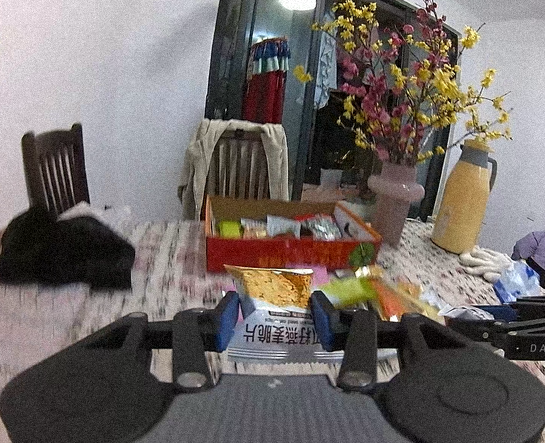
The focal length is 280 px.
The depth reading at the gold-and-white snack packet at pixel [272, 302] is 13.7 cm.
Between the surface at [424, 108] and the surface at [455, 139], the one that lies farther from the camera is the surface at [455, 139].
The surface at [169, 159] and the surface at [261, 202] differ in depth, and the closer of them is the surface at [261, 202].
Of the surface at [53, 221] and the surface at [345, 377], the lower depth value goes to the surface at [345, 377].
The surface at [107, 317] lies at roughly 32.3 cm from the camera.
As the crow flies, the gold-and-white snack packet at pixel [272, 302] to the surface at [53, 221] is 45.7 cm.
